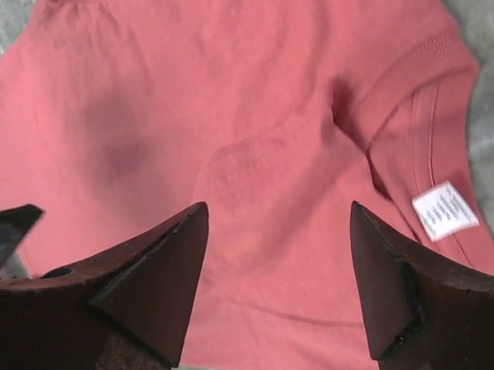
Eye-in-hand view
* **the cloth near [274, 90] sideways correction:** left by 0.6 centimeters
